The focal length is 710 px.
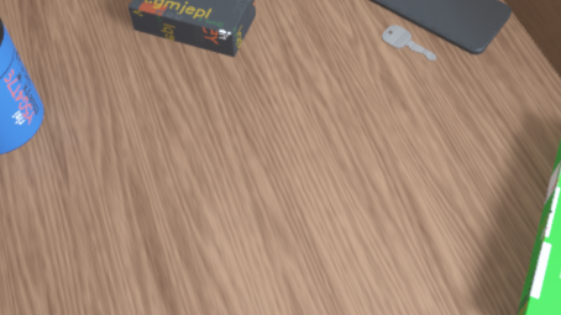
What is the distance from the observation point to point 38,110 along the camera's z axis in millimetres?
608

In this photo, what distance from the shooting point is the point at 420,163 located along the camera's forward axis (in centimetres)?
59.3

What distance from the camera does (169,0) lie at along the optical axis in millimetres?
651

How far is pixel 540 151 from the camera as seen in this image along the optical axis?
1.961ft

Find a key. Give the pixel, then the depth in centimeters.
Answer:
(403,41), 66.1 centimeters

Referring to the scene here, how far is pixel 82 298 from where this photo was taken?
539mm

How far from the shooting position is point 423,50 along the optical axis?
655 millimetres

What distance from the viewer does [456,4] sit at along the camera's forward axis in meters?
0.68

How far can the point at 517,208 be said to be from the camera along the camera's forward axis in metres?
0.57
